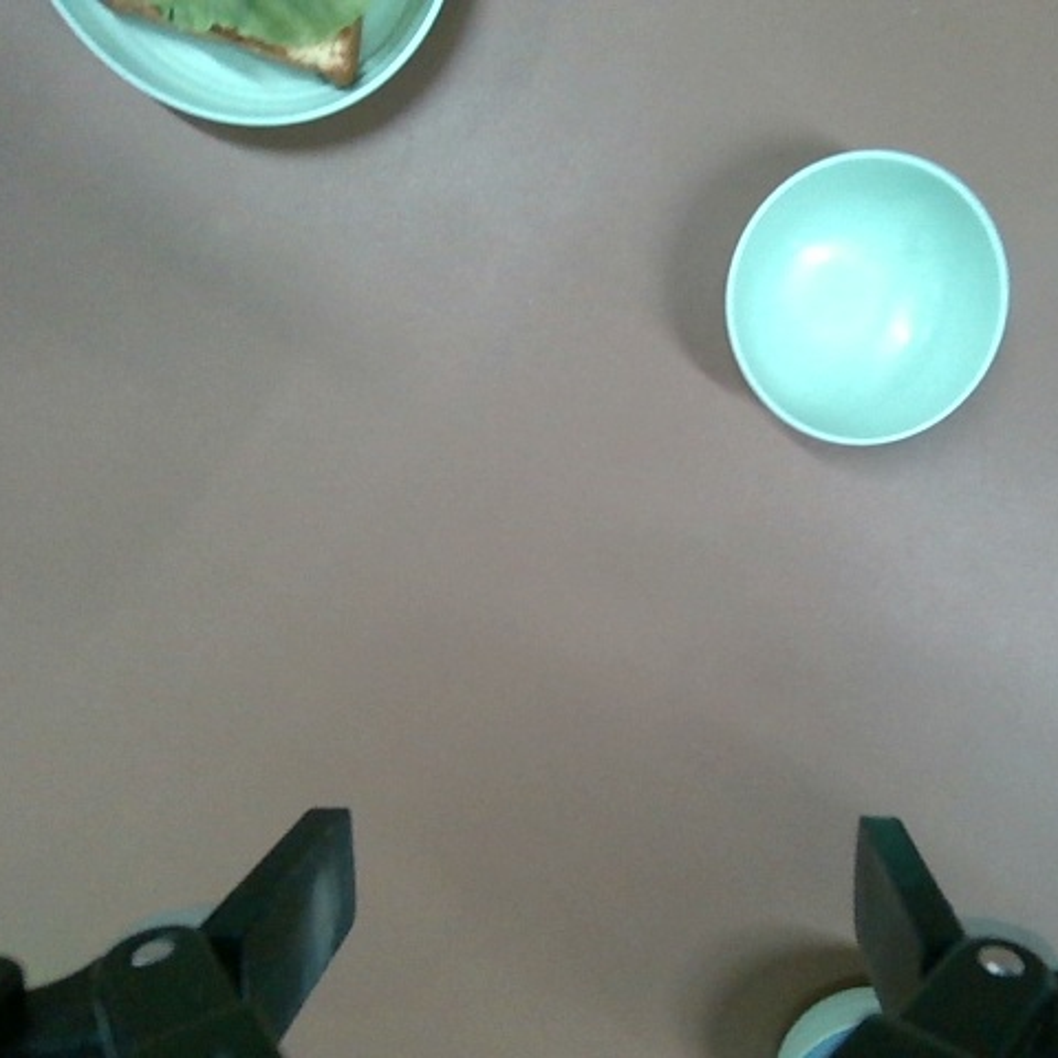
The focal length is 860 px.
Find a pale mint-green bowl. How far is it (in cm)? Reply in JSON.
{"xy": [869, 274], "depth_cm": 44.1}
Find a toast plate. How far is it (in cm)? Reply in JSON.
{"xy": [219, 82], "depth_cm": 41.2}
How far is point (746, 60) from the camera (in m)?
0.429
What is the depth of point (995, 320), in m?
0.412
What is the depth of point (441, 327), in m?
0.447
